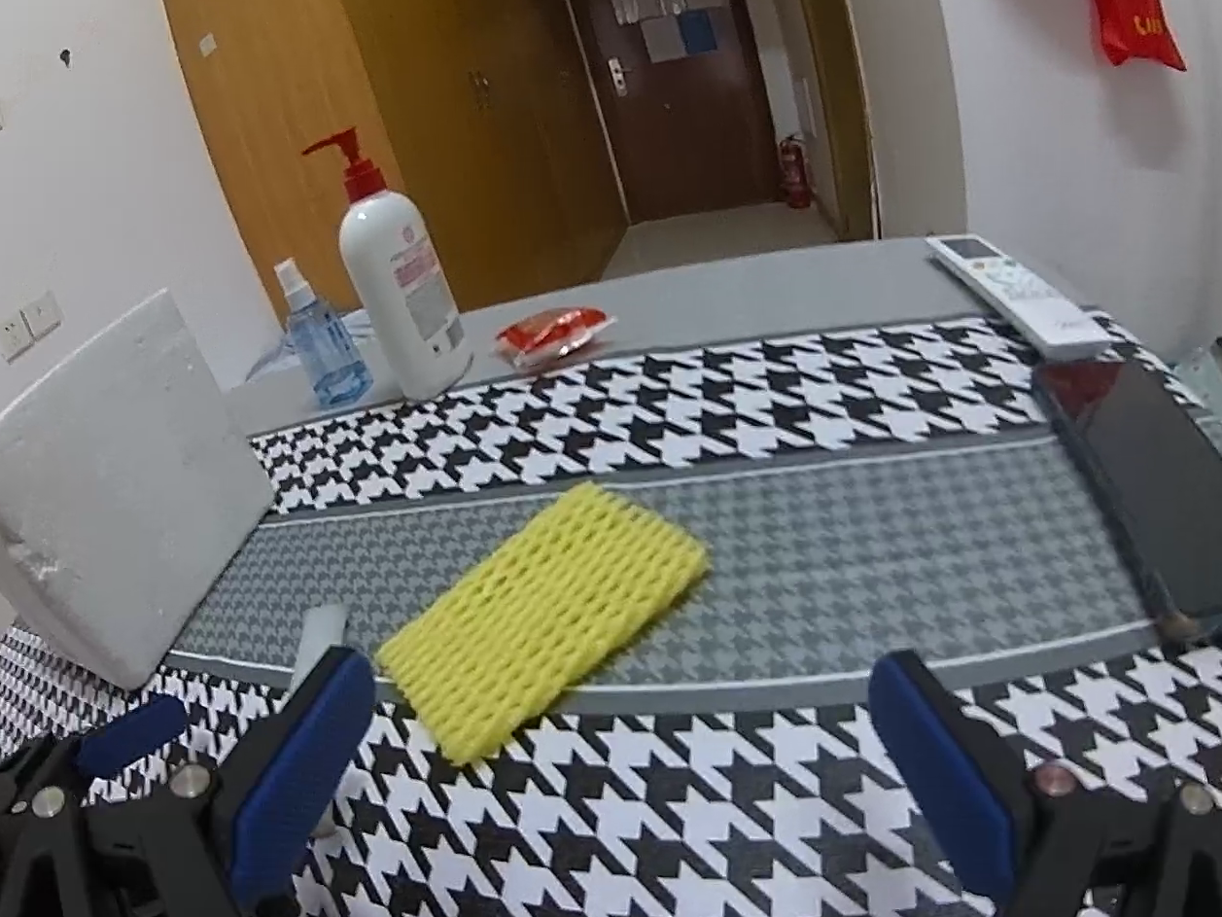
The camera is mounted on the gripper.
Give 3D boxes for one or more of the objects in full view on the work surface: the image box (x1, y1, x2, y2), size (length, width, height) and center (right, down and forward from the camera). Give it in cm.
1. yellow foam net: [376, 482, 709, 765]; [11.1, 6.2, 1.8]; [-2.5, 5.6, 20.3] cm

